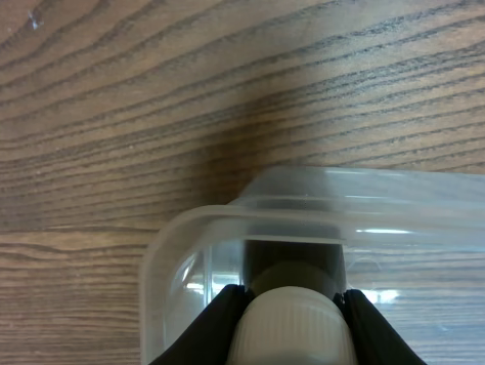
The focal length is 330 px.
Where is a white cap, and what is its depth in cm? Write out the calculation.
Pixel: (293, 334)
Edge pixels: (236, 328), (348, 328)
Span in the image = 348 − 236 = 112 px
Real span ≈ 2.5 cm
Distance from the camera = focal length × real span ÷ span in the image = 330 × 2.5 ÷ 112 = 7.4 cm
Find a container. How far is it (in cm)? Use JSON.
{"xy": [481, 251], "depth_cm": 17.7}
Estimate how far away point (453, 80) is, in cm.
15.5
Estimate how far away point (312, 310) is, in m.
0.073
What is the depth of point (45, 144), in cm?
17.0
